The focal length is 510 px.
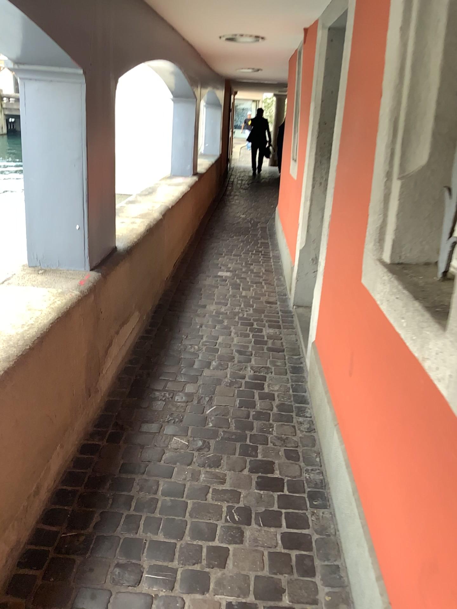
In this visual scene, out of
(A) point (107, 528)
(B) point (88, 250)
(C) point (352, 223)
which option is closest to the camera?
(A) point (107, 528)

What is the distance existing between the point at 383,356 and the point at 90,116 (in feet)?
5.23

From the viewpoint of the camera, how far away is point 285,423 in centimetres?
242

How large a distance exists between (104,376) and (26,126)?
1197mm

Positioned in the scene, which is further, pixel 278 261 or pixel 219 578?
pixel 278 261

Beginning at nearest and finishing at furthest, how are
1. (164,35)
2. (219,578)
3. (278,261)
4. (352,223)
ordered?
(219,578) → (352,223) → (164,35) → (278,261)

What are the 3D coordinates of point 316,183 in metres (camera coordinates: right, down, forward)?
(0.62, -0.80, 3.53)

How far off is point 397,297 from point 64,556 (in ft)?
4.35

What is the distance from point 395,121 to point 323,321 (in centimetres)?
103

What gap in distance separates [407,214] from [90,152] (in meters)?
1.41

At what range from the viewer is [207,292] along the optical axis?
4.06 m

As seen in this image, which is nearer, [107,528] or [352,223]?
[107,528]

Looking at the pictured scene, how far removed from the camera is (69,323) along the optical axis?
6.51ft

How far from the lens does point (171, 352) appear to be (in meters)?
3.06

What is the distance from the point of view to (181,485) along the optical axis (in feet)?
6.52

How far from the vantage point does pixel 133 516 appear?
5.98 feet

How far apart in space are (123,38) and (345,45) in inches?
45.0

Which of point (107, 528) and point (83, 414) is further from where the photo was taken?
point (83, 414)

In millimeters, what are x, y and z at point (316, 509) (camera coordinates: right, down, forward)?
(333, 790, 1896)

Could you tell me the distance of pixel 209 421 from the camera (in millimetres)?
2410

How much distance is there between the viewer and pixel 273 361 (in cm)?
301

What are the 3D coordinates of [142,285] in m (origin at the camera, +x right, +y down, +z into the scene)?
(-0.54, -0.08, 3.26)

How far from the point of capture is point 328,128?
3.26 meters
